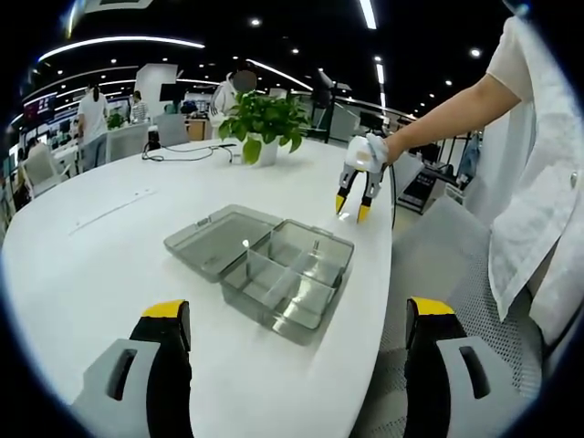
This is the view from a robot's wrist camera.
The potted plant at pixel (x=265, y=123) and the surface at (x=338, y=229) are 458 mm apart.
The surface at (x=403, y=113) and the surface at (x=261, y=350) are 6239 mm apart.
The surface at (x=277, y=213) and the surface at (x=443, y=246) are 330 mm apart.
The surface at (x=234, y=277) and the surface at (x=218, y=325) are 60 mm apart.
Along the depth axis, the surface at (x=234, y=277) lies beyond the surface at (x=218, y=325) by 37 mm.
